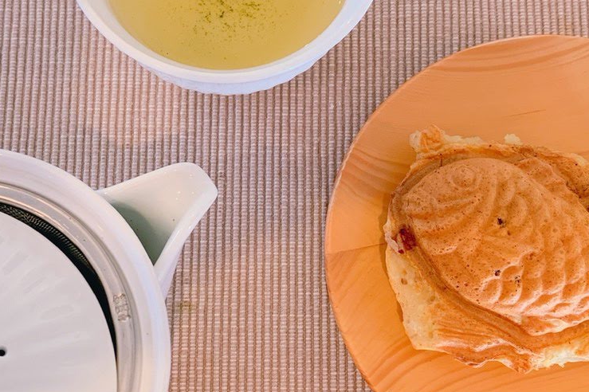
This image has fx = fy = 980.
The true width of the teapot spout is 1.5 inches.
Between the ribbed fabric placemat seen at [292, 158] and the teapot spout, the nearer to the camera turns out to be the teapot spout.
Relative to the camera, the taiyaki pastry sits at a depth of 12.9 inches.
